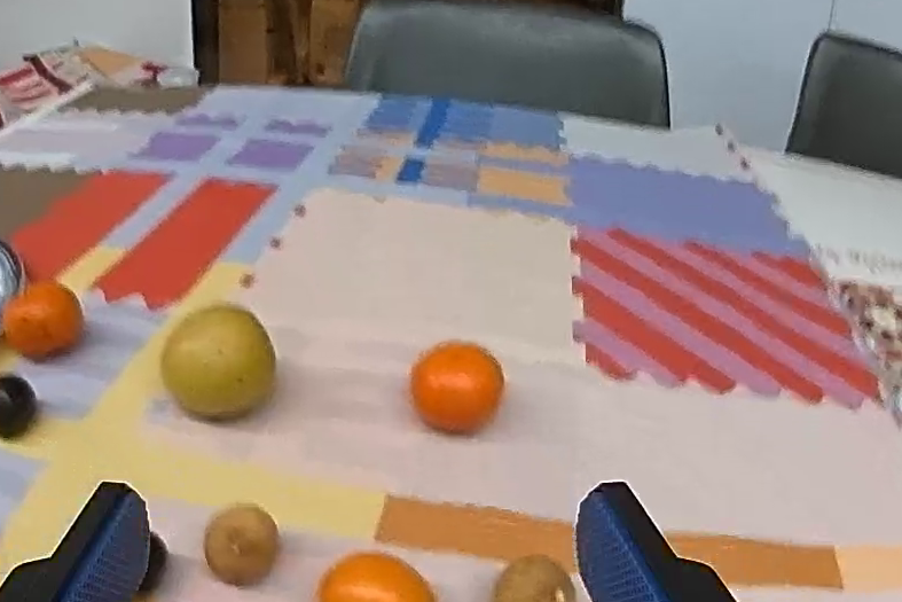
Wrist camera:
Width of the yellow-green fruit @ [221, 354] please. roughly 0.048m
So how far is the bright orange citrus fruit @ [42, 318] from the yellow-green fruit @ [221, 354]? roughly 0.104m
